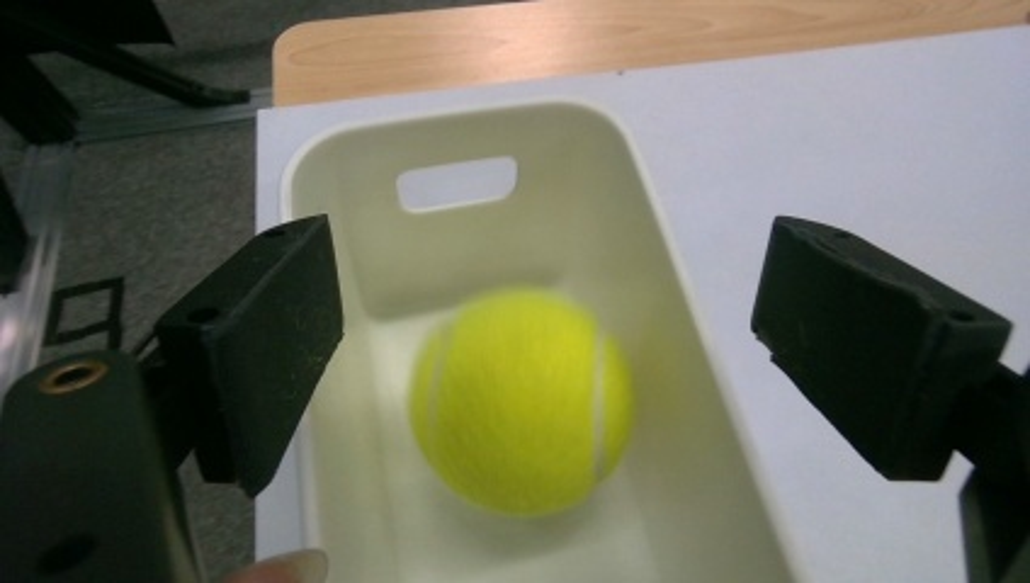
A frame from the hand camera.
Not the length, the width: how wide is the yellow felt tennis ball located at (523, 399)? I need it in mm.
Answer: Maybe 68 mm.
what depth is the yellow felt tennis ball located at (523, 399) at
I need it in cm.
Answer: 15.0 cm, roughly.
